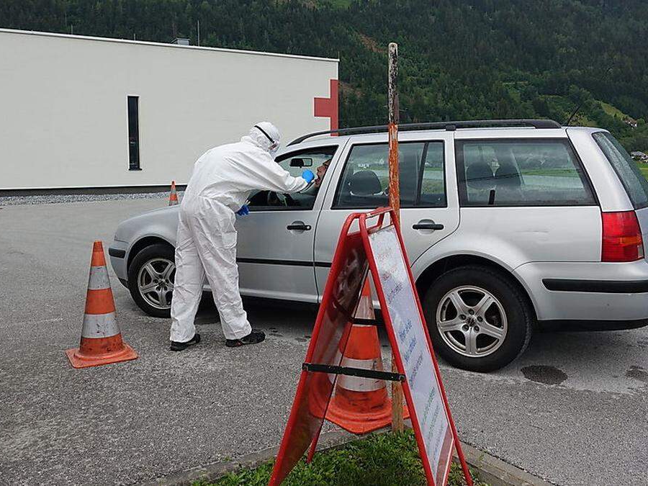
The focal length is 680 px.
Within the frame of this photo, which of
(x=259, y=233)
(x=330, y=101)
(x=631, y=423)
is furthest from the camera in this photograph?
(x=330, y=101)

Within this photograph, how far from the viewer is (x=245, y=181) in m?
5.16

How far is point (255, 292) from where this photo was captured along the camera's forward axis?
5601 mm

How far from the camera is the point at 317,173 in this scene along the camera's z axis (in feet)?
18.1

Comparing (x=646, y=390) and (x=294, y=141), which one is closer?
(x=646, y=390)

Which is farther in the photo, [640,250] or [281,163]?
[281,163]

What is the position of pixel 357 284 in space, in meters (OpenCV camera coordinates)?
(0.15, 0.18, 3.05)

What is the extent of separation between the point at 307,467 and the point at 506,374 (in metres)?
1.98

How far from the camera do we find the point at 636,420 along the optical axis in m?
3.96

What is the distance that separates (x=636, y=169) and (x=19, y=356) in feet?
15.9

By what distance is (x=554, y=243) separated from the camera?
447 cm

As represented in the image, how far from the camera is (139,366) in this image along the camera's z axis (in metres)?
4.83

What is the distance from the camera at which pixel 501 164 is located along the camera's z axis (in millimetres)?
4883

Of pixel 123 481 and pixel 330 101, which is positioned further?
pixel 330 101

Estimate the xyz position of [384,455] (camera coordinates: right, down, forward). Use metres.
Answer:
(0.30, 1.05, 3.34)

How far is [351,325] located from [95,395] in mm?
2007

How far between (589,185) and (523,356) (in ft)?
4.58

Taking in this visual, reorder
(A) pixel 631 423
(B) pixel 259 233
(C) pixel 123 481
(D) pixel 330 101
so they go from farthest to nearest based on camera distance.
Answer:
(D) pixel 330 101 → (B) pixel 259 233 → (A) pixel 631 423 → (C) pixel 123 481

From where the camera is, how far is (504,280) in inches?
181

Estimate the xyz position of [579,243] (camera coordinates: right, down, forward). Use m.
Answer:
(1.65, 0.00, 4.41)

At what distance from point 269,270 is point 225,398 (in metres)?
1.50

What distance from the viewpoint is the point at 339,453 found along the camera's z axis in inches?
134

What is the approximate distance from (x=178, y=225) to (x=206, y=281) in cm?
62
